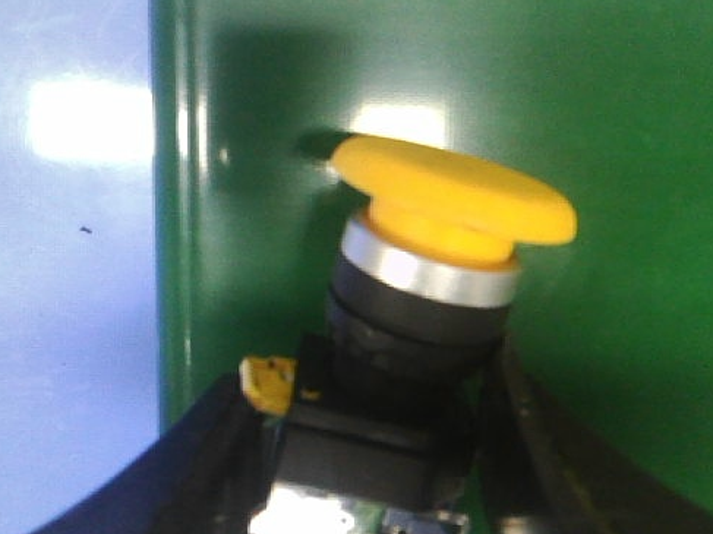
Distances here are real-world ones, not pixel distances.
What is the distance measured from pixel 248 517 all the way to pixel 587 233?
9.3cm

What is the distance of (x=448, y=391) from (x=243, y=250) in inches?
2.21

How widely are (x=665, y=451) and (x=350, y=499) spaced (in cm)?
8.2

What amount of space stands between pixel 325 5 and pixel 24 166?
89 millimetres

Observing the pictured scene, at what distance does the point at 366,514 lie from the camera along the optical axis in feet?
0.376

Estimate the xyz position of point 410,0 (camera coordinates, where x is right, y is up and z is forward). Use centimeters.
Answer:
(1.0, 5.0, 13.5)

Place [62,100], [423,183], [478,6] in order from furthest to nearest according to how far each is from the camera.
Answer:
[62,100]
[478,6]
[423,183]

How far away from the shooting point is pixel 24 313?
0.186m

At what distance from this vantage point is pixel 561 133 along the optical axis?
5.52 inches

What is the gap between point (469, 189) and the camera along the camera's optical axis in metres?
0.107

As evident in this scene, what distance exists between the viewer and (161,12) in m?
0.159

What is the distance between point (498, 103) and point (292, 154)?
41 millimetres

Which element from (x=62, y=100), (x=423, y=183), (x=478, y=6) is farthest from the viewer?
(x=62, y=100)

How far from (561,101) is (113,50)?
10.4cm

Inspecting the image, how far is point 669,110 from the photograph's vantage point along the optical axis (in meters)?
0.140

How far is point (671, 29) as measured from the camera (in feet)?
0.449

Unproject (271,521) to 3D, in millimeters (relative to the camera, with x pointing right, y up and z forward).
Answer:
(-11, -33, 94)

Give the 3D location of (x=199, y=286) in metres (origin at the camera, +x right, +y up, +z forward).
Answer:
(-0.033, -0.004, 0.153)

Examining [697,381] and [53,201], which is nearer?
[697,381]

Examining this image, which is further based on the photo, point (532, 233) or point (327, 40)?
point (327, 40)

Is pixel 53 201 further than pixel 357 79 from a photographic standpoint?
Yes

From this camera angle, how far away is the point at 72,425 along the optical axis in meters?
0.192

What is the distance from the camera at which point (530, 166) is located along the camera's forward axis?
14.1cm
